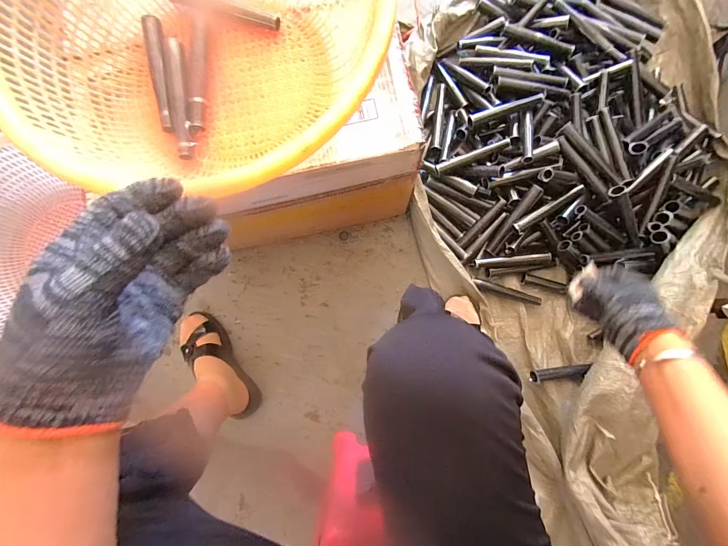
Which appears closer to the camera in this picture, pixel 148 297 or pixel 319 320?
pixel 148 297

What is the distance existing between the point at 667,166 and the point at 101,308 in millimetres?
839

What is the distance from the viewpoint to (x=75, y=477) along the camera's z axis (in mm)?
176

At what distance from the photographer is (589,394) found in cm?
56.3

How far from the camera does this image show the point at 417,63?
24.85 inches

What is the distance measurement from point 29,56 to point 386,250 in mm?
562

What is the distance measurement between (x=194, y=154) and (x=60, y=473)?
0.351 m

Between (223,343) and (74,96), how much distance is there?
0.458 meters

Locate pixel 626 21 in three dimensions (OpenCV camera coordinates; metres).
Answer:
(0.550, -0.526, 0.664)

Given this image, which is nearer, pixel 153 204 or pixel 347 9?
pixel 153 204

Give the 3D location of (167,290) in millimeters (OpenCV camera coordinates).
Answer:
(-141, 13, 228)

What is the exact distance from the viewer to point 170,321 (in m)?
0.226

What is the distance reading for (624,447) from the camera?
1.802 ft

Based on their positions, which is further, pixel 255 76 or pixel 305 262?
pixel 305 262

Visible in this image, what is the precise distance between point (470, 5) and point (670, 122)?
483 mm

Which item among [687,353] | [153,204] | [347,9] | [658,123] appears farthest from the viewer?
[658,123]

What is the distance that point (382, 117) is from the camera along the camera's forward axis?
1.353ft

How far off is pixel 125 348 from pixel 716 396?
484 millimetres

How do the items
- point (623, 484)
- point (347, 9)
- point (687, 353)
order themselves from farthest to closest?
point (623, 484) → point (347, 9) → point (687, 353)

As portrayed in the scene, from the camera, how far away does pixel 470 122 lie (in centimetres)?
60.8

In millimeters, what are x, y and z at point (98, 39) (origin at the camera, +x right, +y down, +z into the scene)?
(-334, -294, 399)

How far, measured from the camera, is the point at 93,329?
0.535 feet

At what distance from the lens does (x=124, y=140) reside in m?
0.394
